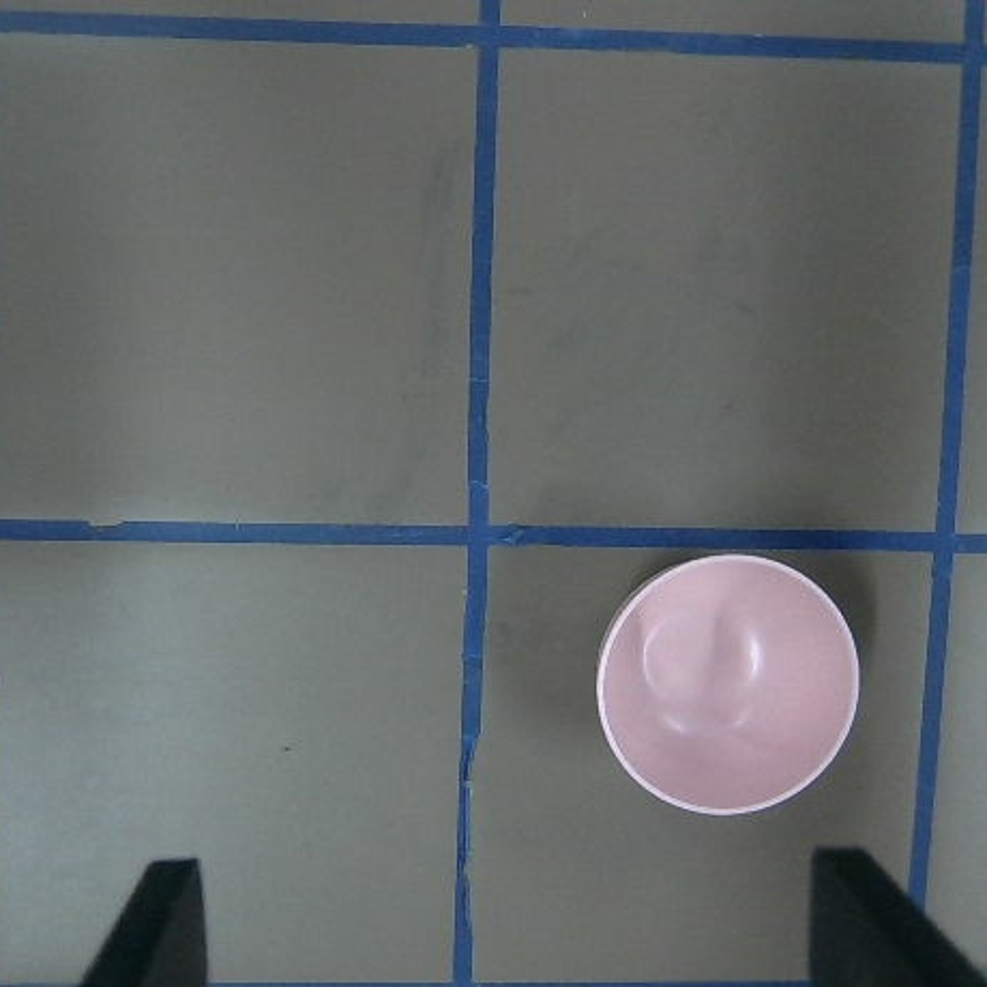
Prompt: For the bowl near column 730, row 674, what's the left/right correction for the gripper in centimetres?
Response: right: 13.7

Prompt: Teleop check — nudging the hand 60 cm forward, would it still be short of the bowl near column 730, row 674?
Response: No

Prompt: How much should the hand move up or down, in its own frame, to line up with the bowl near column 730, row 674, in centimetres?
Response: down: 5.6

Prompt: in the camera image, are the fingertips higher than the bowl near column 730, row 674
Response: No

